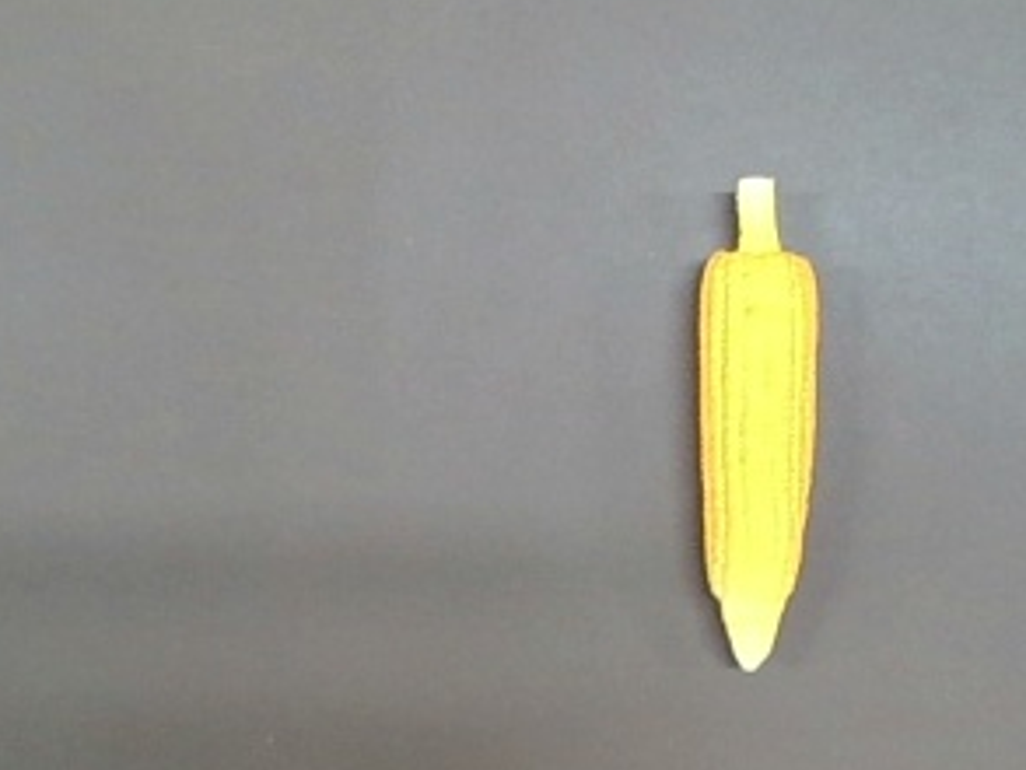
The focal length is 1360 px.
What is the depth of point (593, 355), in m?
0.608
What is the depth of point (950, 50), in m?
0.577
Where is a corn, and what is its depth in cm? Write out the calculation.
Pixel: (754, 299)
Edges: (759, 180), (759, 663)
Size in pixels = 663 - 180 = 483 px
True size ≈ 21.0 cm
Distance from the camera = focal length * true size / size in pixels = 1360 * 21.0 / 483 = 59.1 cm
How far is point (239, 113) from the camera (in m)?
0.601
